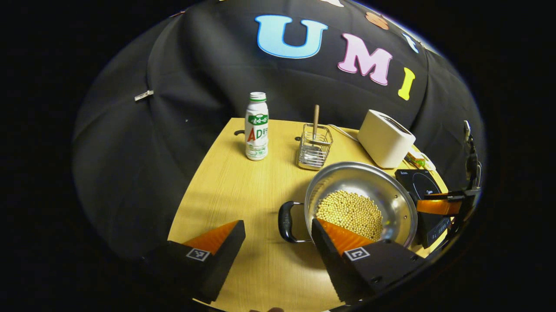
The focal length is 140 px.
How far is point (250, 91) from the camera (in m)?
0.534
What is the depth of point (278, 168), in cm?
36.6
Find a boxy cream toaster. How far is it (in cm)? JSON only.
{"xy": [384, 138], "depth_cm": 37.3}
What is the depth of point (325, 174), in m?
0.269
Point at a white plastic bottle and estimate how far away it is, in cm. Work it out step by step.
Position in the image: (256, 127)
Opposite edges: (245, 126), (268, 126)
Size in the image = 268 - 245 = 23 px
Physical size ≈ 5.6 cm
Distance = focal length * physical size / size in the image = 140 * 5.6 / 23 = 34.1 cm
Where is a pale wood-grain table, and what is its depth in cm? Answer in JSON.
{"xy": [226, 190], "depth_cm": 29.0}
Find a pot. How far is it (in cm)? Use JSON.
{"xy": [391, 195], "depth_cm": 24.5}
